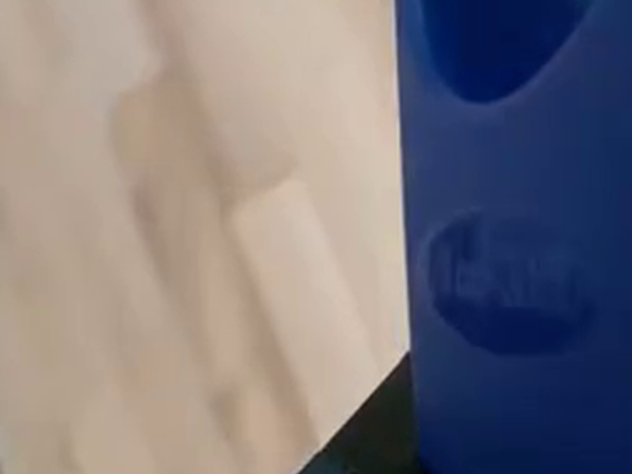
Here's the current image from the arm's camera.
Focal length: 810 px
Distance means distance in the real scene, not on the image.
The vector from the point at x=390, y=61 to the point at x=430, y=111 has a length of 11 inches.
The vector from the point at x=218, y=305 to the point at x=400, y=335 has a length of 4 inches.
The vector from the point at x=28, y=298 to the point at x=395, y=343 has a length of 8 inches.
